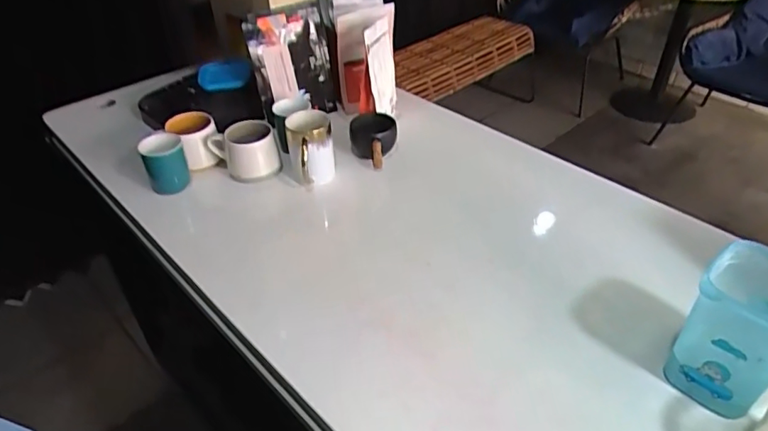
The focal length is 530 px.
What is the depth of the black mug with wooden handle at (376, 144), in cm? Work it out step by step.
Endpoints: (375, 112), (375, 169)
Actual span: about 9.9 cm
Span in the image = 169 - 112 = 57 px
Distance = focal length * actual span / span in the image = 530 * 9.9 / 57 = 92.1 cm
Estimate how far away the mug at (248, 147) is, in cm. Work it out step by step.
Endpoints: (207, 147), (279, 148)
Actual span: about 12.0 cm
Span in the image = sqrt((279 - 207)^2 + (148 - 147)^2) = 72 px
Distance = focal length * actual span / span in the image = 530 * 12.0 / 72 = 88.3 cm
